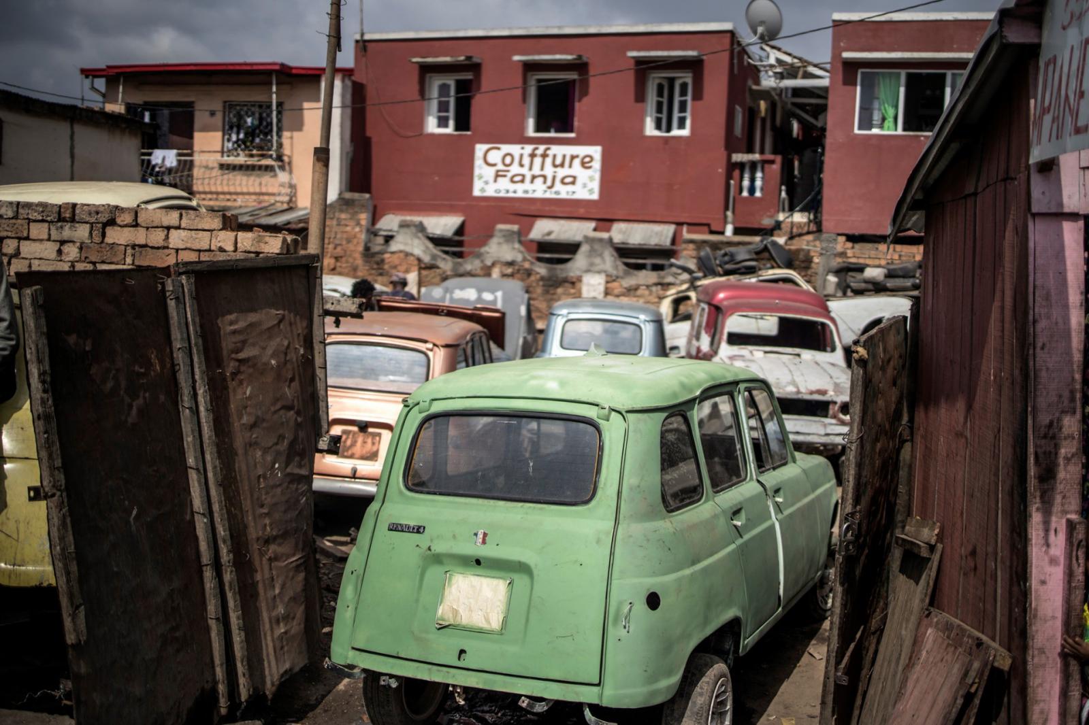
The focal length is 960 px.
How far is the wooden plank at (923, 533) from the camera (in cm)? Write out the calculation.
Endpoints: (904, 525), (939, 535)
Real span ≈ 16.1 cm
Apparent span = √((939 − 904)² + (535 − 525)²) = 36 px
Depth = focal length × real span ÷ apparent span = 960 × 16.1 ÷ 36 = 429.3 cm
